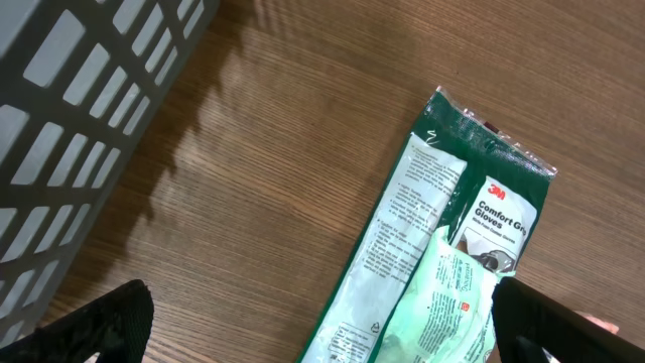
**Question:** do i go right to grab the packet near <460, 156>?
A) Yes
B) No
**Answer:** A

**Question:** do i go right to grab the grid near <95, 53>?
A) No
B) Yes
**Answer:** A

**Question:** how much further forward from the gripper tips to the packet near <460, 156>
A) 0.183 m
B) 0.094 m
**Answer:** A

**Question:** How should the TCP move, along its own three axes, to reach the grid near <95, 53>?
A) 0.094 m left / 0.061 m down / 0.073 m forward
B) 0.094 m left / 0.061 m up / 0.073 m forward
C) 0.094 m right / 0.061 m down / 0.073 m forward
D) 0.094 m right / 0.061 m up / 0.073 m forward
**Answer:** B

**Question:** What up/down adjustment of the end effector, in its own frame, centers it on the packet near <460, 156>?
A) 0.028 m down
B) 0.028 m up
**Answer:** A

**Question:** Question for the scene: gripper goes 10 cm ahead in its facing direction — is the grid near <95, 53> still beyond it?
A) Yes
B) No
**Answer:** B

